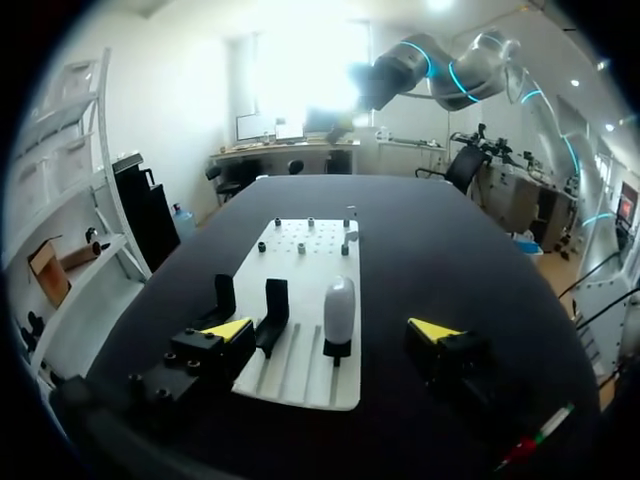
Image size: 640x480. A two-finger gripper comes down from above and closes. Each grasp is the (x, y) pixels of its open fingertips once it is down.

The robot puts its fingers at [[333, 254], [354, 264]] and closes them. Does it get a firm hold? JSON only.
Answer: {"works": false, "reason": "misses"}

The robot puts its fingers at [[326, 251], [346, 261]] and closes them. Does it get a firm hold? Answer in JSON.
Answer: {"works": false, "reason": "misses"}

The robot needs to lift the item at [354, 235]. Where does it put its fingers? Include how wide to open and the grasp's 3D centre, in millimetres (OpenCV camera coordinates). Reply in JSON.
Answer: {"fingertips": [[339, 242], [360, 254]], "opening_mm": 40, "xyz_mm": [27, 5, 286]}

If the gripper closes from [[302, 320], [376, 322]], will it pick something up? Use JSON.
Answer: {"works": true}

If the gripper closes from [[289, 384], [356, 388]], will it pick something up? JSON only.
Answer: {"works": false, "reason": "misses"}

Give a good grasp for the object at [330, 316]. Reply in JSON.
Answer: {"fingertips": [[309, 323], [368, 323]]}

